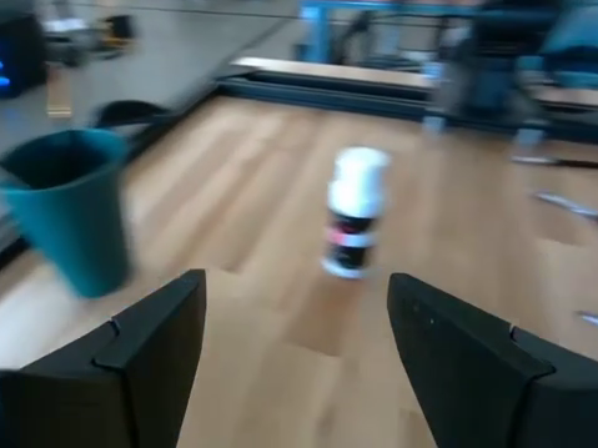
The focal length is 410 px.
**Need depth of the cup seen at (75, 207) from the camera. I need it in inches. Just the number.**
9.6

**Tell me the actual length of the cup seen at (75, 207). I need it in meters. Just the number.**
0.106

